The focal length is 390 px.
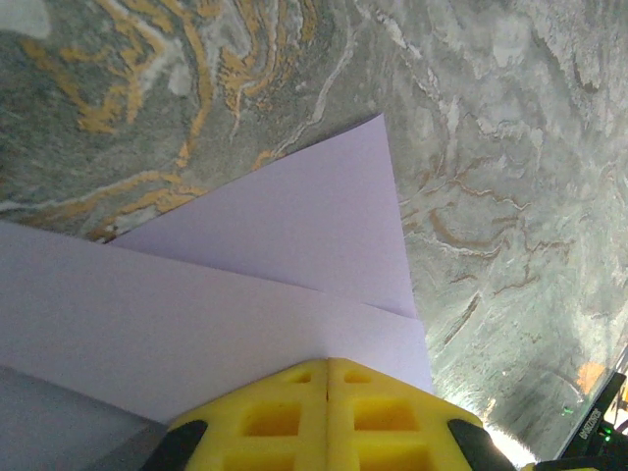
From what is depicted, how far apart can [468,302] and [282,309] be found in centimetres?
8.6

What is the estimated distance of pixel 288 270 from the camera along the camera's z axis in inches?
3.09

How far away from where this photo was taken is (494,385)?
0.570ft

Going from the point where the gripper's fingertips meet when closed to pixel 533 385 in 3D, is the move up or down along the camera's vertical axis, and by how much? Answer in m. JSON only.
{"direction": "down", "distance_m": 0.049}

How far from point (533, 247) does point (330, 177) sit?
12.8 cm

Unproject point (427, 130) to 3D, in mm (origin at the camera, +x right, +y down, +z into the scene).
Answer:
(28, -28, 100)

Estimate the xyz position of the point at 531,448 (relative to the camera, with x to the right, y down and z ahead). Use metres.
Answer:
(0.136, 0.136, 0.244)

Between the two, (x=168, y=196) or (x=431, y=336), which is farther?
(x=431, y=336)

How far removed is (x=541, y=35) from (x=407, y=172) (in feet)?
0.266

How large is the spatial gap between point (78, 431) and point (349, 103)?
7.6cm

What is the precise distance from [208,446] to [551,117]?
164 millimetres

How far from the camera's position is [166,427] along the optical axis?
0.223 feet

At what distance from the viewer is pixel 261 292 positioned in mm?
74

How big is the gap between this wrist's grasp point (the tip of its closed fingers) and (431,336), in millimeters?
48

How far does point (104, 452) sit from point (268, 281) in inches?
1.53

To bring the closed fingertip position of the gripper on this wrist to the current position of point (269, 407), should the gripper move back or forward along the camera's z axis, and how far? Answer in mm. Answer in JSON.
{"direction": "back", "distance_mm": 22}

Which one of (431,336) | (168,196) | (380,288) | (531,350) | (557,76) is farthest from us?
(531,350)

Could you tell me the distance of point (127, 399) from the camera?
0.061 metres

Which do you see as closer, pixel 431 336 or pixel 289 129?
pixel 289 129

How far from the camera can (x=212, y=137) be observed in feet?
0.208

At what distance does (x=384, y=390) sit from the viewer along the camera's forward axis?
0.073 meters

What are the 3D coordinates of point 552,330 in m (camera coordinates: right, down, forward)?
(0.133, 0.053, 0.216)

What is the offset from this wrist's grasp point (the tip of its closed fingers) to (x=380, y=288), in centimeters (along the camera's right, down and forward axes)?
(1.5, -2.1, 0.7)

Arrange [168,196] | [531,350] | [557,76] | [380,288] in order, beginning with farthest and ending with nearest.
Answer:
1. [531,350]
2. [557,76]
3. [380,288]
4. [168,196]

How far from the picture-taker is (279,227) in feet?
0.245

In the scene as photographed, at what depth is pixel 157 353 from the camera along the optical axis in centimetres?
6.3

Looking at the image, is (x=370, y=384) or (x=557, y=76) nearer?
(x=370, y=384)
